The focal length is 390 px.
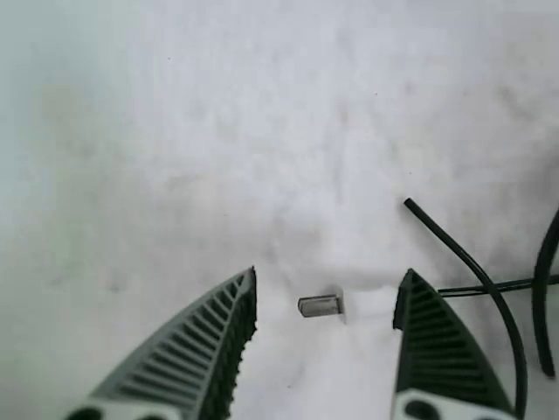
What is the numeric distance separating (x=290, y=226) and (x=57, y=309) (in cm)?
10.7

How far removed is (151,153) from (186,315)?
9.3cm

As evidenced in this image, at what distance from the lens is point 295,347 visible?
0.161m

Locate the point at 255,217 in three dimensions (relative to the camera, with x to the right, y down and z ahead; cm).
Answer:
(-1.0, 0.3, 16.7)

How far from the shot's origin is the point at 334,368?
0.159m

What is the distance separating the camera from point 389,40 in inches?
6.61

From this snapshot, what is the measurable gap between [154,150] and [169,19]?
0.060 m

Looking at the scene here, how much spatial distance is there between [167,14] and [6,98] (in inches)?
3.31

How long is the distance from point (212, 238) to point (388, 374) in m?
0.090

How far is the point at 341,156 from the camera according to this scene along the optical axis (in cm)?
16.6

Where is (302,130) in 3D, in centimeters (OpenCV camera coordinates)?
(1.0, -3.4, 16.8)

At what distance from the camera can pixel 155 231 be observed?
0.170 meters

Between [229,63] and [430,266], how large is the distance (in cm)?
12.1

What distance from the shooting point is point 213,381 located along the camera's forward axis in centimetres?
8.7

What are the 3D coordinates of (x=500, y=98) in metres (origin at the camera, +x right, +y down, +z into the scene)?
(0.090, -0.046, 0.162)

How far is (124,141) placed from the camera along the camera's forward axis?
17.5 centimetres

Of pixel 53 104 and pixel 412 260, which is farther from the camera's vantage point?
pixel 53 104

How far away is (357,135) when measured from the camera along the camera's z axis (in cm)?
16.6

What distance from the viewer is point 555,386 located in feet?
0.494
